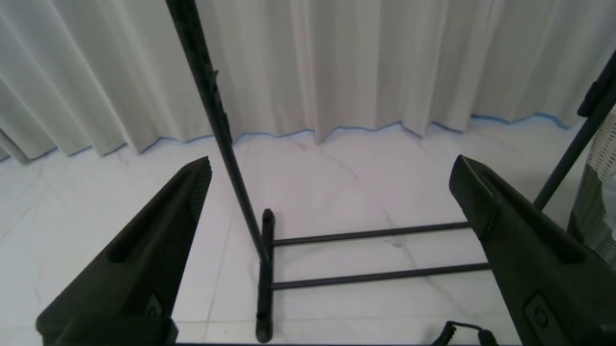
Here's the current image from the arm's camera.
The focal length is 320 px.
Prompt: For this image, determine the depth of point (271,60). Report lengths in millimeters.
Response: Its depth is about 1166 millimeters.

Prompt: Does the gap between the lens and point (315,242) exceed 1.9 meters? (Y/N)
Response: N

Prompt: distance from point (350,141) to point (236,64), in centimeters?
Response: Close to 55.5 centimeters.

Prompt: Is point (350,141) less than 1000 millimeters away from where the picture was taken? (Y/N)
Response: N

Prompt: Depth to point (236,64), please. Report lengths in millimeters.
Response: 1200 millimeters.

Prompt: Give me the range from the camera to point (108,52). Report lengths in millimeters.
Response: Depth: 1132 millimeters.

